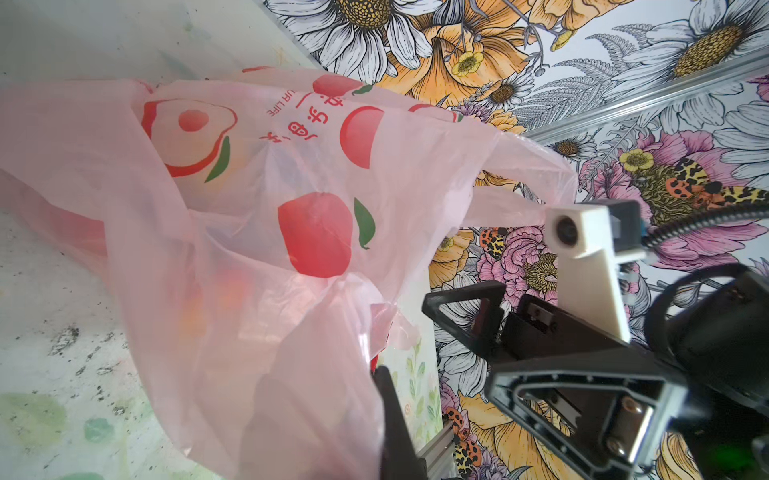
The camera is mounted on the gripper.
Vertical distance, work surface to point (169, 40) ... 0.0 cm
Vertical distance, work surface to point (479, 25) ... 28.6 cm
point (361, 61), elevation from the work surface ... 6.1 cm
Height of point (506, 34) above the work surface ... 32.7 cm
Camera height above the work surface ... 30.7 cm
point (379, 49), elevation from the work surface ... 10.6 cm
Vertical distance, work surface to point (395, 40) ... 14.0 cm
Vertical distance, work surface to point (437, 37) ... 21.1 cm
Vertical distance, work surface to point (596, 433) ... 31.2 cm
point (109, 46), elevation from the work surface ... 0.0 cm
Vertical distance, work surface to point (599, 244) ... 33.7 cm
